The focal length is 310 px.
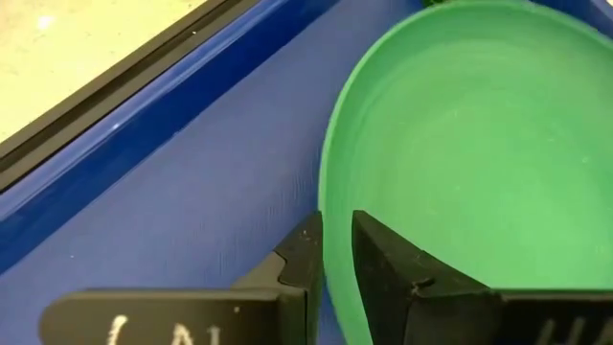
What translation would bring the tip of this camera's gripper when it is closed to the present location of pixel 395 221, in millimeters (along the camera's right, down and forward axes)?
(36, 6, 56)

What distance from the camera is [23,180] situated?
0.435ft

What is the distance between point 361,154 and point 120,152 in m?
0.119

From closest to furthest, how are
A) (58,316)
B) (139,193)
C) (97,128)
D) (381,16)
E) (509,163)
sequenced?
1. (58,316)
2. (97,128)
3. (139,193)
4. (509,163)
5. (381,16)

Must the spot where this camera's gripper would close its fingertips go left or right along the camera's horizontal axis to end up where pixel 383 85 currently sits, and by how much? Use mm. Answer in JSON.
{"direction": "right", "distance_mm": 29}

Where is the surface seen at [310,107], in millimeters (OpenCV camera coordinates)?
(1, -39, 182)

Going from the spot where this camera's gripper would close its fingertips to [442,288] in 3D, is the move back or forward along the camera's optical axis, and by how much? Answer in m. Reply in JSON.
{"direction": "back", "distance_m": 0.052}

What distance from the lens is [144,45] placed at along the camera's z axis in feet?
0.505

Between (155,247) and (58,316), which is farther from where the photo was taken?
(155,247)

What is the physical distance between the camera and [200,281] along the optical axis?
15.6 centimetres

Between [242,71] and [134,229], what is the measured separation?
101 mm

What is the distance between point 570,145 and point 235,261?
0.204 m

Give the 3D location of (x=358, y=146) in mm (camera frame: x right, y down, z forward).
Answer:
(25, -15, 160)

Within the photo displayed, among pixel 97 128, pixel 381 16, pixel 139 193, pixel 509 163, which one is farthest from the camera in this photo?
pixel 381 16

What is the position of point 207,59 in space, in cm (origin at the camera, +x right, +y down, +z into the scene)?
(-5.0, -5.7, 15.2)

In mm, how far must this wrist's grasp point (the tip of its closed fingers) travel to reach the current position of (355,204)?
49

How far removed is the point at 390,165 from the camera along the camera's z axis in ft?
0.554

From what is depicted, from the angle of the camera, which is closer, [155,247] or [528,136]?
[155,247]

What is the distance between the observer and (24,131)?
0.460ft

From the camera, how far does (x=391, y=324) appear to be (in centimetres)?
6.9

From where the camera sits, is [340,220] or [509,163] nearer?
[340,220]

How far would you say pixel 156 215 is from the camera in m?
0.159

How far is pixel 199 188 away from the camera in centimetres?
16.4

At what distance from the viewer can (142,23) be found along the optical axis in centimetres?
17.1

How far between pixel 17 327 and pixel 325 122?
0.180 meters

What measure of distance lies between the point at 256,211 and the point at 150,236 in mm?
54
